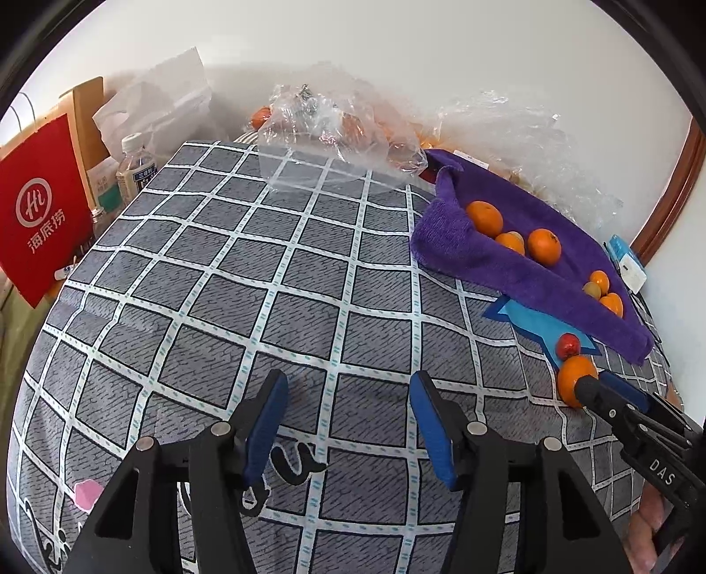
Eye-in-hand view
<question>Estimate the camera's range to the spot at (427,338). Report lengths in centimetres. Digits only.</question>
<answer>15.1</answer>
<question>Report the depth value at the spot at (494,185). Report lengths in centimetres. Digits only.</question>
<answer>30.6</answer>
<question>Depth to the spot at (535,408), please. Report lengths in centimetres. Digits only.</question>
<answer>13.9</answer>
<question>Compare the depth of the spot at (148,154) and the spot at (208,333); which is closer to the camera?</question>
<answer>spot at (208,333)</answer>
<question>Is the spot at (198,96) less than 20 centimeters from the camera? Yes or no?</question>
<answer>No.</answer>
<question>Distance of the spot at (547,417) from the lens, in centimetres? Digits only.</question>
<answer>13.5</answer>
